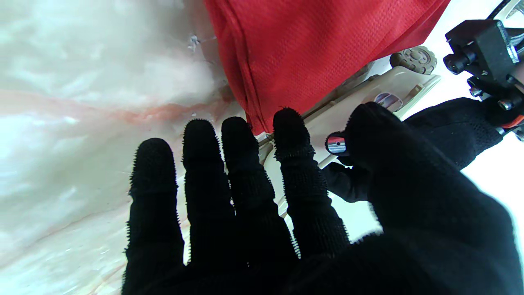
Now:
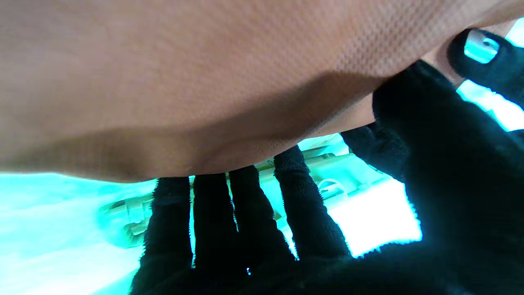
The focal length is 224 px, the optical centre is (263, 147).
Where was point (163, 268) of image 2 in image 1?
on the gripper
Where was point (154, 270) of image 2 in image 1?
on the gripper
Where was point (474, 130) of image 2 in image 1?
on the gripper
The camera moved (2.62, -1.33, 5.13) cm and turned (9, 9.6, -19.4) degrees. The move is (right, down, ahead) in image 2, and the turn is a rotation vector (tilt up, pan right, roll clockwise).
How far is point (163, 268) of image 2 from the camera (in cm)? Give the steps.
In image 1: it moves with the camera, so can't triangulate
Estimated depth: about 8.4 cm
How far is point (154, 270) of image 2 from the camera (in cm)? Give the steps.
In image 1: it moves with the camera, so can't triangulate
Estimated depth: about 8.4 cm
